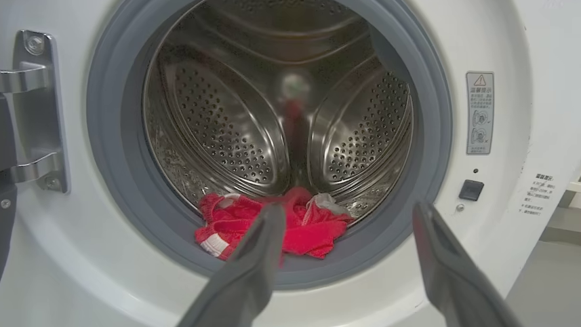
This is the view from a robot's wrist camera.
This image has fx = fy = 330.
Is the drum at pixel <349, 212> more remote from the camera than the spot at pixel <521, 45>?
yes
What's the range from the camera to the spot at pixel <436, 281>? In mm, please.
75 mm from the camera.
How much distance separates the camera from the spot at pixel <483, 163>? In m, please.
Approximately 0.31 m.
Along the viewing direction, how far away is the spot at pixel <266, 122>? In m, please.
Around 0.67 m.
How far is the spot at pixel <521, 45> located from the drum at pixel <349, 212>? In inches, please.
11 in
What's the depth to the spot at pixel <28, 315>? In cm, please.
Looks like 38 cm.
